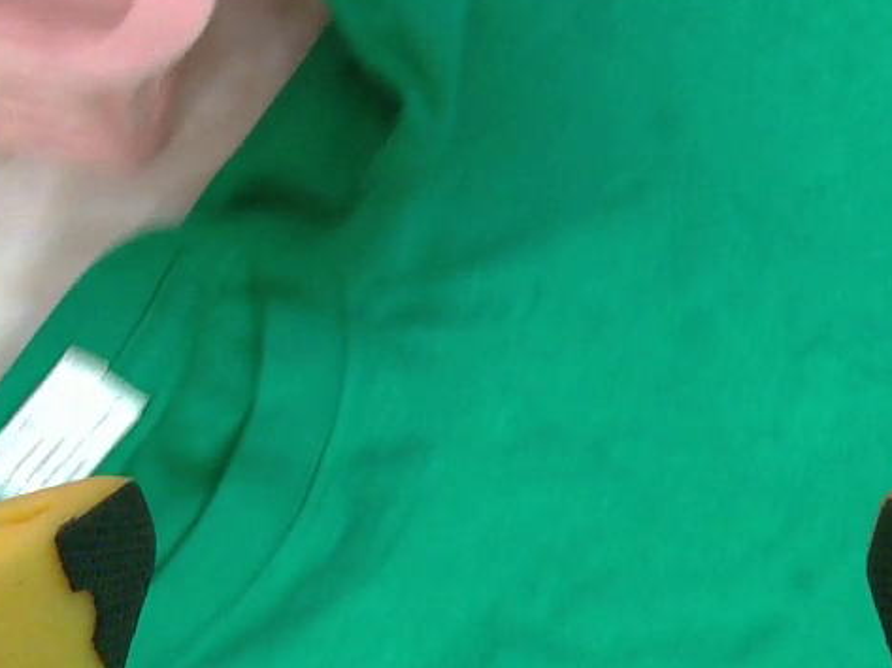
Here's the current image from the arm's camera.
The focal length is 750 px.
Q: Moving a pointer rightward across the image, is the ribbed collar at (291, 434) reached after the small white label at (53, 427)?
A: yes
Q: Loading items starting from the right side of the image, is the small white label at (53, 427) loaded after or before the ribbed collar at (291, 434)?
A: after
